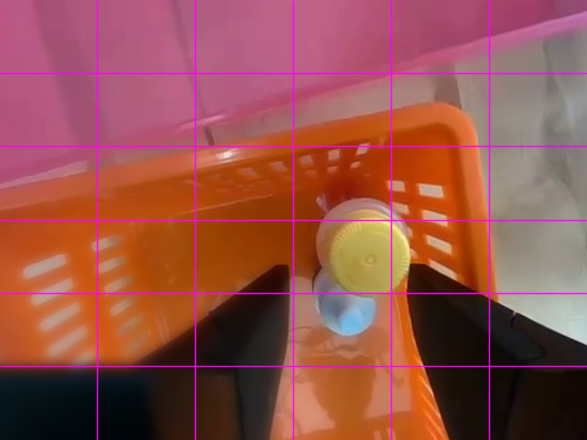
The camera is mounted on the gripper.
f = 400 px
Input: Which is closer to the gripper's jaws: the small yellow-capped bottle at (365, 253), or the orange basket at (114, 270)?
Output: small yellow-capped bottle
